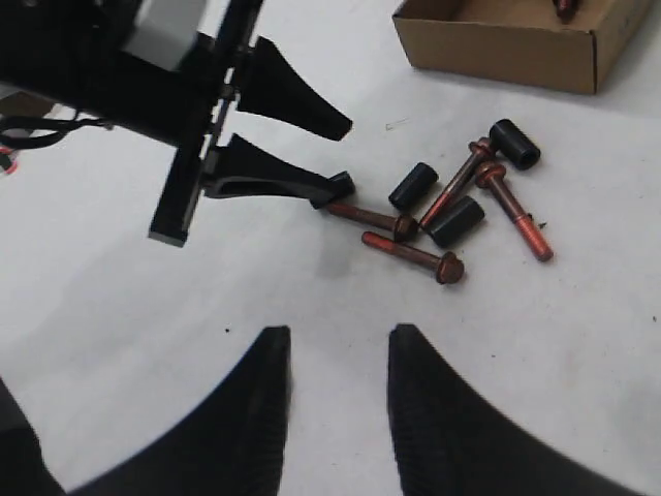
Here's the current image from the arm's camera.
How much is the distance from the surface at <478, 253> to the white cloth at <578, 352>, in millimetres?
80 mm
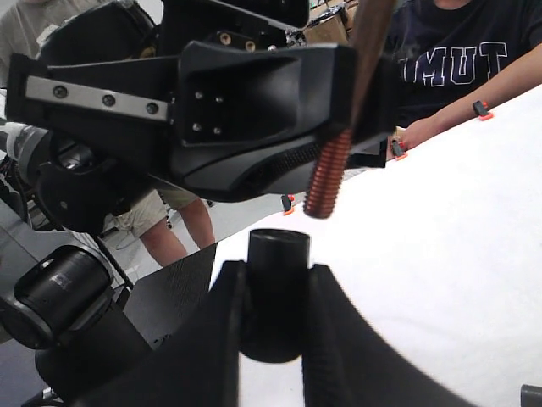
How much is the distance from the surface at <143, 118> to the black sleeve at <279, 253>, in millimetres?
64 mm
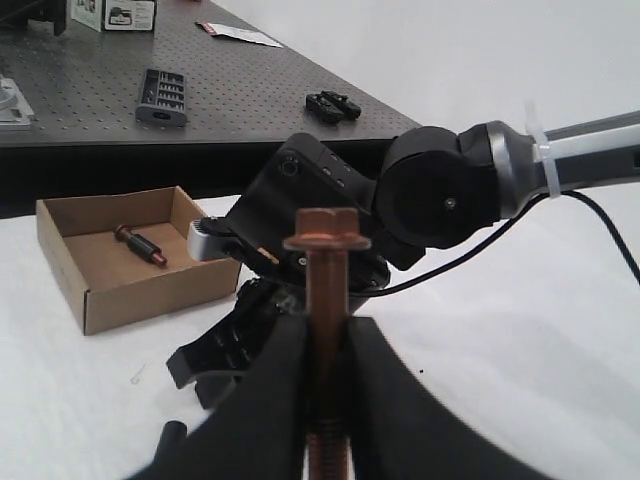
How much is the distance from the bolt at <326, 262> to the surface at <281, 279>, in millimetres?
190 mm
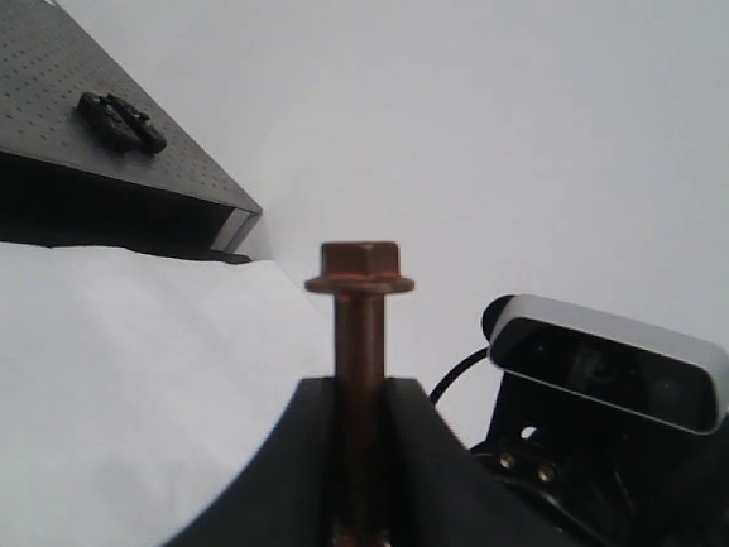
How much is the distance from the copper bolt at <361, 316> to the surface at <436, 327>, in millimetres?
691 mm
